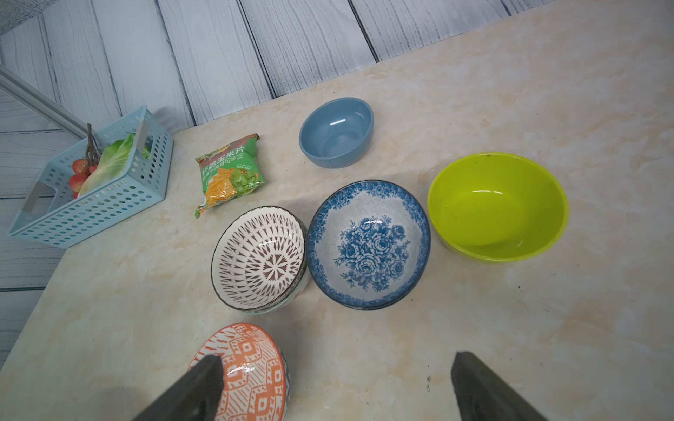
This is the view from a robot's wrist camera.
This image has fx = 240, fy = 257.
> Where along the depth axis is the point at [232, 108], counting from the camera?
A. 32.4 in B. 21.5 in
B
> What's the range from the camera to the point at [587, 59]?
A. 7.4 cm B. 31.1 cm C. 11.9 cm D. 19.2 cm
B
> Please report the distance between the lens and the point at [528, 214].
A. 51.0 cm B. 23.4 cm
B
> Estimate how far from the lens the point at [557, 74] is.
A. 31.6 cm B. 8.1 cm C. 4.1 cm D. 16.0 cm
A
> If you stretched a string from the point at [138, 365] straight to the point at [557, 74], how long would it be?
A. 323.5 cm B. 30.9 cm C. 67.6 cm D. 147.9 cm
C
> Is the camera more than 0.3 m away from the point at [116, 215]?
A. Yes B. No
A
